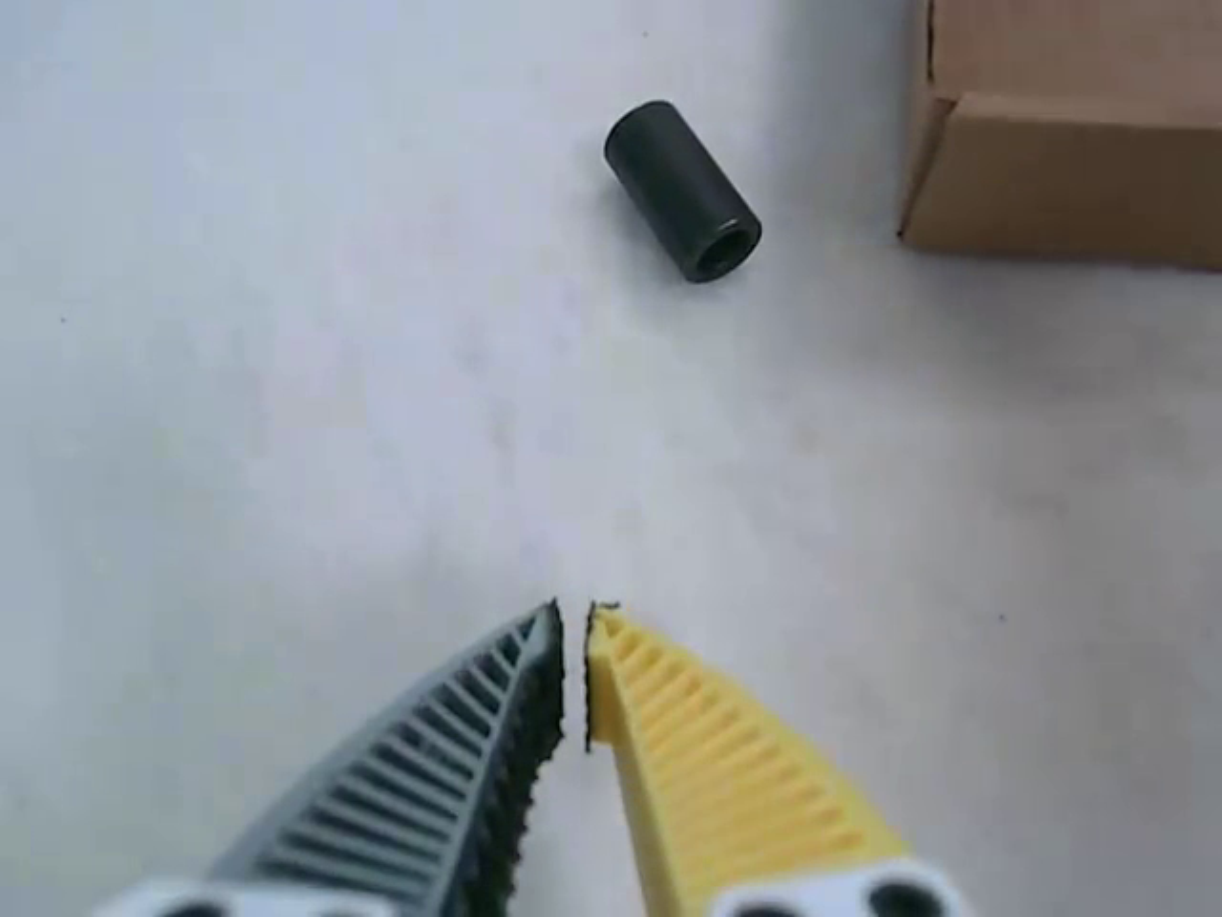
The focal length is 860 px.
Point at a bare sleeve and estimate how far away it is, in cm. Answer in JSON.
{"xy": [682, 190], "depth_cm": 17.2}
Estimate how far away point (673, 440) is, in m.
0.174
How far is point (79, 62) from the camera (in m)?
0.235
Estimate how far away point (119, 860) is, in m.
0.164
